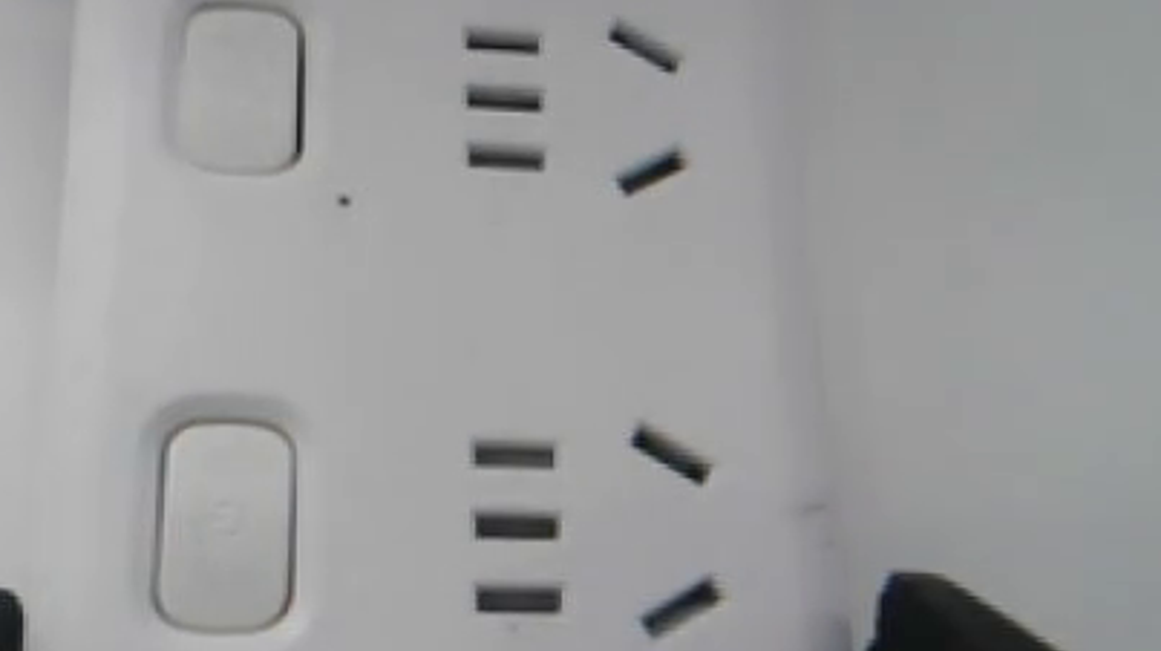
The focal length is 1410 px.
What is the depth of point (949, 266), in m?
0.171
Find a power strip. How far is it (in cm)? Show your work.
Position in the image: (442, 629)
Endpoints: (59, 337), (805, 337)
Span in the image = 805 - 59 = 746 px
Real span ≈ 6.8 cm
Depth = focal length × real span / span in the image = 1410 × 6.8 / 746 = 12.9 cm
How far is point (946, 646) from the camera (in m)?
0.108
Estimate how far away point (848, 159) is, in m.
0.174
